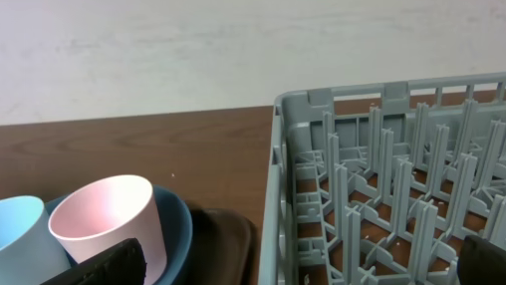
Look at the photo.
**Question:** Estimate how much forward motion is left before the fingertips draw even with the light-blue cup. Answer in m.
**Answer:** 0.104

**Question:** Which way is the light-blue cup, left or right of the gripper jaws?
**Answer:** left

